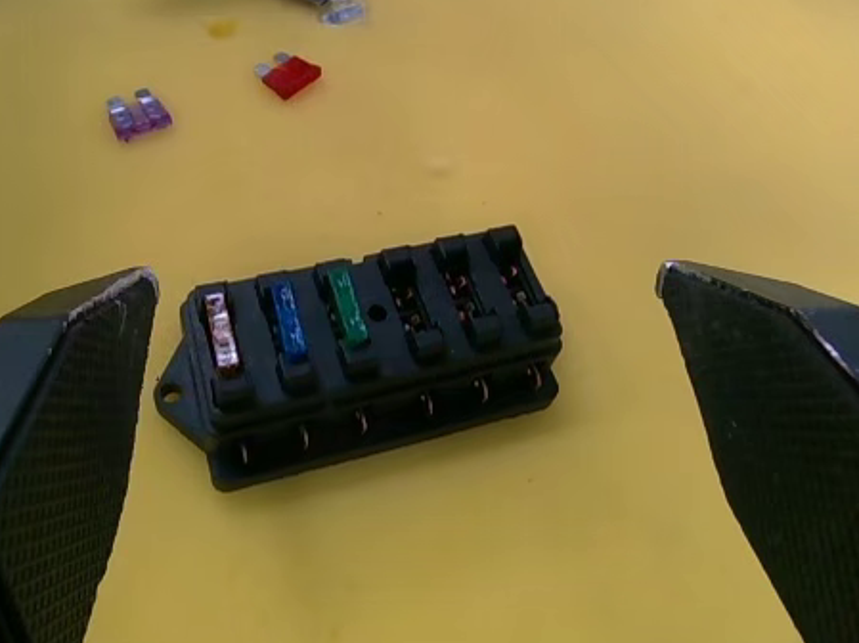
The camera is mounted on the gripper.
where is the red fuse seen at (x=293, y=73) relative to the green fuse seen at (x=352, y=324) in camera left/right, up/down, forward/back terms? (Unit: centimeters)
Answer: 2 cm to the left, 8 cm up, 8 cm forward
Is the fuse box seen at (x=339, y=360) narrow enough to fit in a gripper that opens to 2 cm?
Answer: No
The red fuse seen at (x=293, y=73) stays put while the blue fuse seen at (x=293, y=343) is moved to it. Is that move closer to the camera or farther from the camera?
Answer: Farther
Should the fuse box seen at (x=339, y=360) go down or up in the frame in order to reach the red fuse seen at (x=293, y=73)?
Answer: Up
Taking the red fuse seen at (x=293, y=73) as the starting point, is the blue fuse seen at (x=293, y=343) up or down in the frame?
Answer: Down
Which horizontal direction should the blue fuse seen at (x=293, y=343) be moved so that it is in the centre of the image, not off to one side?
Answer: Right
